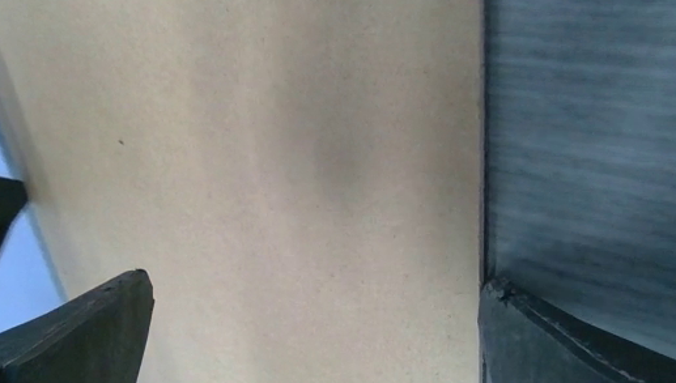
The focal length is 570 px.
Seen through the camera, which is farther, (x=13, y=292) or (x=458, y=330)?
(x=13, y=292)

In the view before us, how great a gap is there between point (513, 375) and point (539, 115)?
0.06 m

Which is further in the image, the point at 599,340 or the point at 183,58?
the point at 183,58

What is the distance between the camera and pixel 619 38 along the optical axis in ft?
0.35

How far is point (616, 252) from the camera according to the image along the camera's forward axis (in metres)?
0.12

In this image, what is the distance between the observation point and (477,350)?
6.28 inches

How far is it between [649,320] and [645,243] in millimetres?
19

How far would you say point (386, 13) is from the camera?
0.442 feet

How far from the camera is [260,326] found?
0.23 m

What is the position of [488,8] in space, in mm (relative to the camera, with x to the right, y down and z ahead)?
(31, -37, 119)

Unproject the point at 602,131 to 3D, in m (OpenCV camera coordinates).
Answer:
(0.052, -0.012, 0.114)

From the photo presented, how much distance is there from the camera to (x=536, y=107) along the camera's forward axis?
0.395 ft

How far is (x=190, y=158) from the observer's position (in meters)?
0.21

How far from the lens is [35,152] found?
316mm

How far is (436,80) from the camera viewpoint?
0.13m

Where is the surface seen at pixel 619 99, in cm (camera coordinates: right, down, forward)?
(5.4, -1.7, 11.0)

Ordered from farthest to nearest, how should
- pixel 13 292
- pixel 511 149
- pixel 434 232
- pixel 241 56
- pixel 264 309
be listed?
pixel 13 292, pixel 264 309, pixel 241 56, pixel 434 232, pixel 511 149

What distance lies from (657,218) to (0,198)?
32.4 centimetres

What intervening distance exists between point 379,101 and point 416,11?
0.99 inches

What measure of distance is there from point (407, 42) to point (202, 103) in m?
0.09

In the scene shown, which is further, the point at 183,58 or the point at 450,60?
the point at 183,58

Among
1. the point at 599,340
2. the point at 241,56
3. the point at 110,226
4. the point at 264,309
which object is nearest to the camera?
the point at 599,340

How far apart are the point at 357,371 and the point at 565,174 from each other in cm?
11.3
